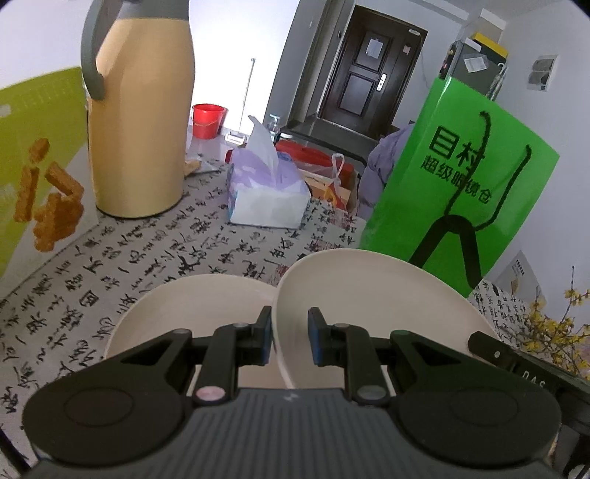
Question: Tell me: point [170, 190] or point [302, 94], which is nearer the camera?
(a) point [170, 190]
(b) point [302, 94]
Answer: a

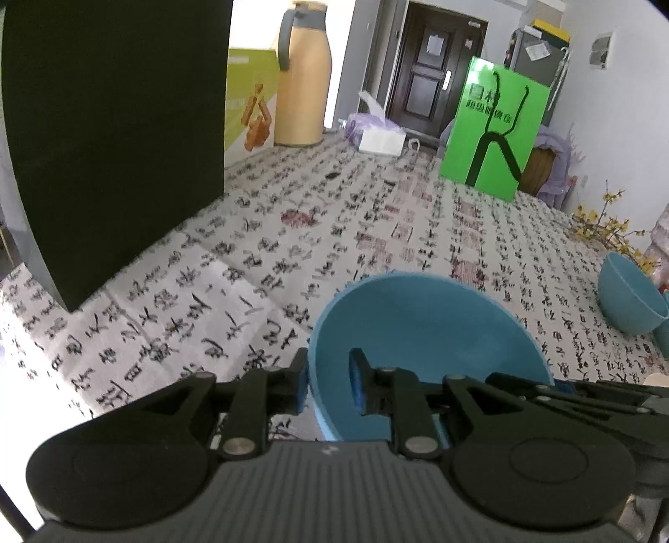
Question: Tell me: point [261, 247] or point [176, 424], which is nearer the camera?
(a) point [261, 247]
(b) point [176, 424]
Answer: b

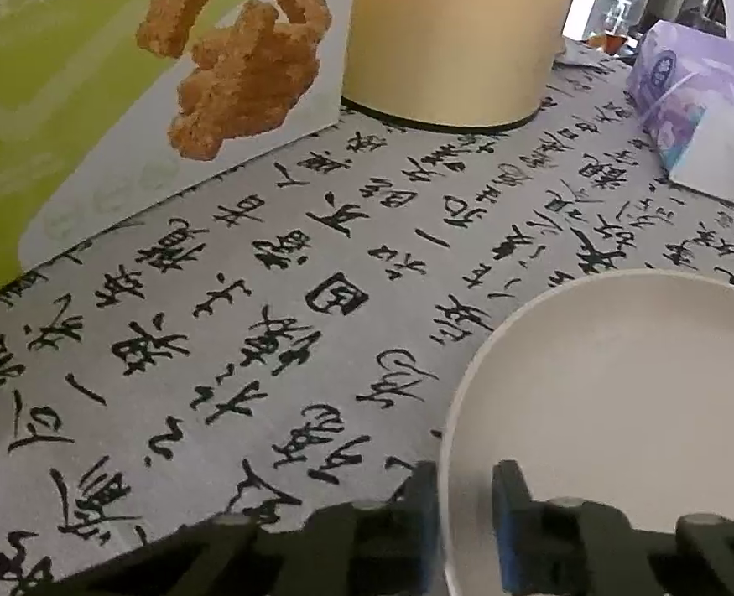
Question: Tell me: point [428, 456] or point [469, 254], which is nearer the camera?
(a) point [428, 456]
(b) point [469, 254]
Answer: a

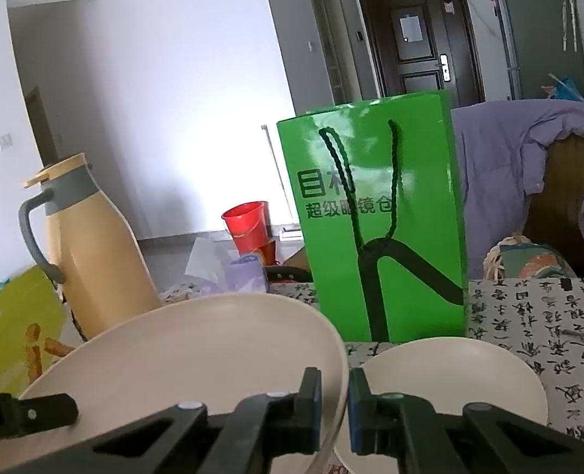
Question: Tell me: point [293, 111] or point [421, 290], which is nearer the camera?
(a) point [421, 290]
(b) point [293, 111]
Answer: a

